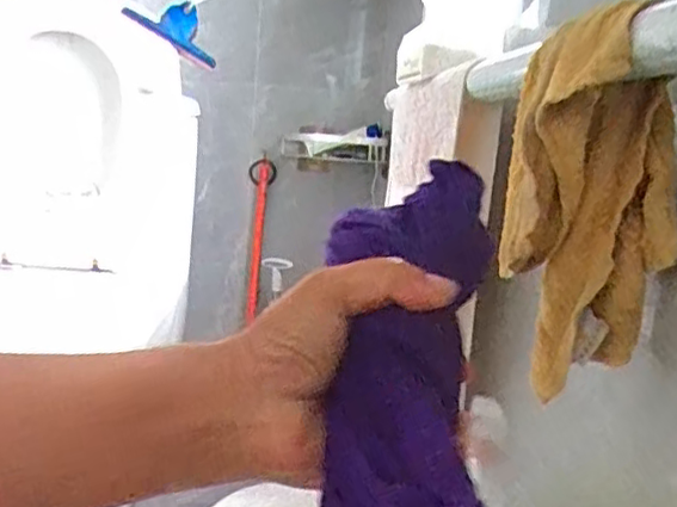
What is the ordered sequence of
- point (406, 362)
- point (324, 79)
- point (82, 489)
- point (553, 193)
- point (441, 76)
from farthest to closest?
point (324, 79)
point (441, 76)
point (553, 193)
point (406, 362)
point (82, 489)

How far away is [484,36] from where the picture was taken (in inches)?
33.53

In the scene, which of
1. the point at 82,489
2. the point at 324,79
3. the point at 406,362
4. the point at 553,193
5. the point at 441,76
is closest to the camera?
the point at 82,489

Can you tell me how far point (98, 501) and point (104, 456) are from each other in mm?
18

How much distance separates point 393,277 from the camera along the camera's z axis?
0.308 m

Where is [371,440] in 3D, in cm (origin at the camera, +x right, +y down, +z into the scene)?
(1.3, 7.1, 28.2)

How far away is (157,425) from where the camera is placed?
274 millimetres

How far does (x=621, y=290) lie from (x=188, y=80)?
3.107 ft

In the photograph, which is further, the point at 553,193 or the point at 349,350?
the point at 553,193

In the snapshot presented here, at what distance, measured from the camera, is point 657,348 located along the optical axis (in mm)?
447

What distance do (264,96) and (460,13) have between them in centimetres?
61.6

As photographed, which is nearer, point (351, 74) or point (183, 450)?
point (183, 450)

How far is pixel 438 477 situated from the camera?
27.3 centimetres

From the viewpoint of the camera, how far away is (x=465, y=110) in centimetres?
62.2

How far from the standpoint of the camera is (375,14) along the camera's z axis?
1.466m

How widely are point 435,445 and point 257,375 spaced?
7.3cm

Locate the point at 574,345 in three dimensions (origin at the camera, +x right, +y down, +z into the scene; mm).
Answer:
(143, 55, 449)

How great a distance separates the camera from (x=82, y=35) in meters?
1.088

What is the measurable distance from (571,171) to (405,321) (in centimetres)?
16.4

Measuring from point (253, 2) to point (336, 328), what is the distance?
104.5 centimetres

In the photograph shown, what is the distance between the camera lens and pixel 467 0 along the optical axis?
0.847m

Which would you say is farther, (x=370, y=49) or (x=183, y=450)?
(x=370, y=49)

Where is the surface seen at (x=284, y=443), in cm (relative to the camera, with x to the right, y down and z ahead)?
(-2.1, 7.5, 29.1)
